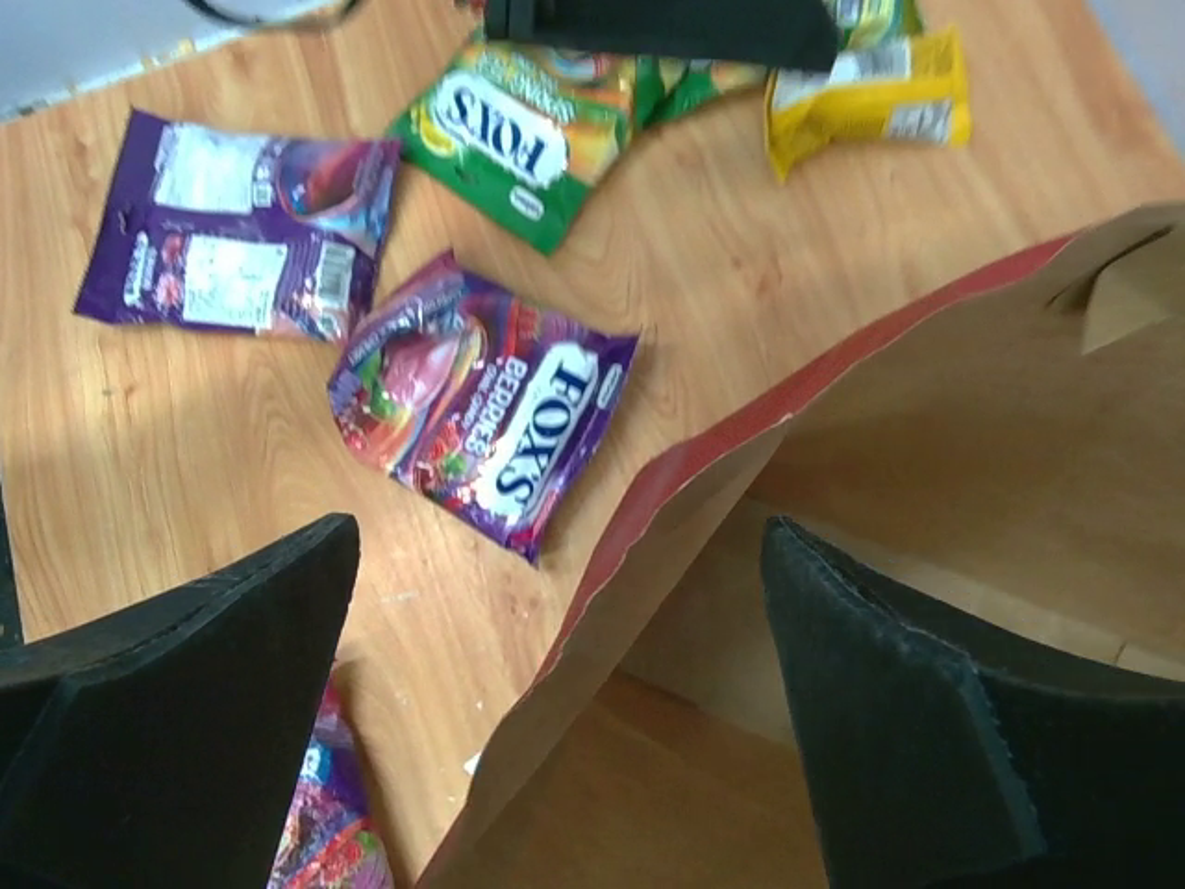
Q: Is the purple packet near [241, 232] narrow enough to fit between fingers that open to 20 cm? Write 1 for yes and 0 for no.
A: 1
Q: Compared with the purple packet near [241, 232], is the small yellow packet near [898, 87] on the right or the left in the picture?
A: right
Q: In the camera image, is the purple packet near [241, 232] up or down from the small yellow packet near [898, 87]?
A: down
